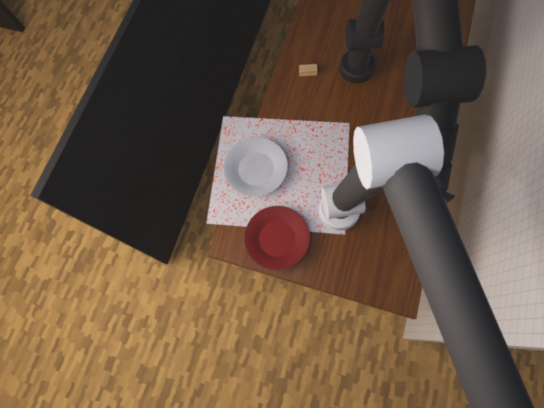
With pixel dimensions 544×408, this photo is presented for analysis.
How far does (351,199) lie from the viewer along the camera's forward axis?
69.8 cm

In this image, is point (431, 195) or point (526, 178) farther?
point (526, 178)

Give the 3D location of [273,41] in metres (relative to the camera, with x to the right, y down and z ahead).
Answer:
(0.009, -0.858, 2.001)

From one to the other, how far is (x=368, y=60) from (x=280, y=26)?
1148 millimetres

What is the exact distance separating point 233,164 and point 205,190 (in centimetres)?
75.7

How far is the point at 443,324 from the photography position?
422 millimetres

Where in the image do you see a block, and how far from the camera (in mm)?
(308,70), 1102 mm

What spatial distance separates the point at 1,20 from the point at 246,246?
212.1 cm

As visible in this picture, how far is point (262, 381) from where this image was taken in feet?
4.870

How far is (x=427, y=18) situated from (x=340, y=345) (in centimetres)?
128.4

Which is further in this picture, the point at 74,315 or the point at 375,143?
the point at 74,315

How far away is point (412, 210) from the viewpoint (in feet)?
1.419

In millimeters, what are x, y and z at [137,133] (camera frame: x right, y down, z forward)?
(-405, -212, 1145)

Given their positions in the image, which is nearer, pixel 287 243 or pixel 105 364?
pixel 287 243

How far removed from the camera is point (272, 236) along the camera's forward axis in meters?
0.964

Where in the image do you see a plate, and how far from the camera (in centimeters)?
[255, 166], 102.8 centimeters

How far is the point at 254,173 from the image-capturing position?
3.354 ft

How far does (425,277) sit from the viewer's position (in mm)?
430

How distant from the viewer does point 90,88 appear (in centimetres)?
91.0
